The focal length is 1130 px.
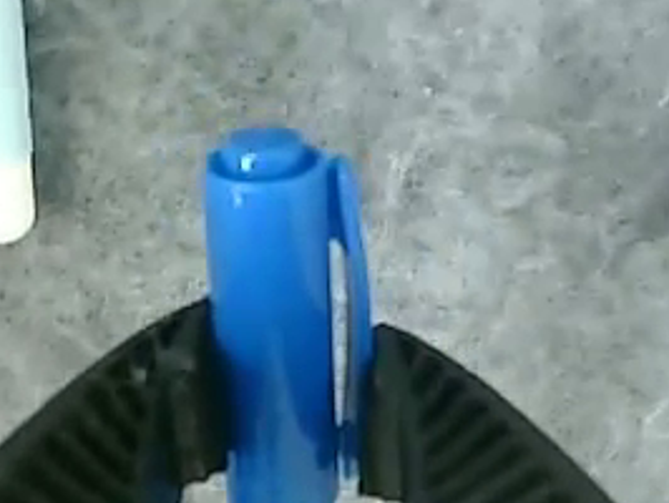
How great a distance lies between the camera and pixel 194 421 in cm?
11.8

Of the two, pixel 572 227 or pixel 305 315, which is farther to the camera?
pixel 572 227

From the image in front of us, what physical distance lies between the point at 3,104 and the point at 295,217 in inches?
3.57

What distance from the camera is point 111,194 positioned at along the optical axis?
0.20m

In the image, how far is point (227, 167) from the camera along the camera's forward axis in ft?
0.38

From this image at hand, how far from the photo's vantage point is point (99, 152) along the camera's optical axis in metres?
0.20

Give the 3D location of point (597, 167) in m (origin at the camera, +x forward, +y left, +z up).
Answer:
(0.200, -0.047, 0.015)

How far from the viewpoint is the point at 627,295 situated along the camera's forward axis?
0.683 feet

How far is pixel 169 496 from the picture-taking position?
11.2cm

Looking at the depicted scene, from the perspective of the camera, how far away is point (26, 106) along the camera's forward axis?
0.19 metres

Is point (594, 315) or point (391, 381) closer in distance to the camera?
point (391, 381)

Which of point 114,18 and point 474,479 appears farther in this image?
point 114,18

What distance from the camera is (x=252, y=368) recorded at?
0.12 m

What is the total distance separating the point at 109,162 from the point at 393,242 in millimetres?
52

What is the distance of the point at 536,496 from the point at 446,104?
0.11m

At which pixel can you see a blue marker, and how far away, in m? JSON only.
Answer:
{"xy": [275, 295], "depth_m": 0.116}

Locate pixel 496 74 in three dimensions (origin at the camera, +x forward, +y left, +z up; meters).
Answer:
(0.195, -0.028, 0.031)
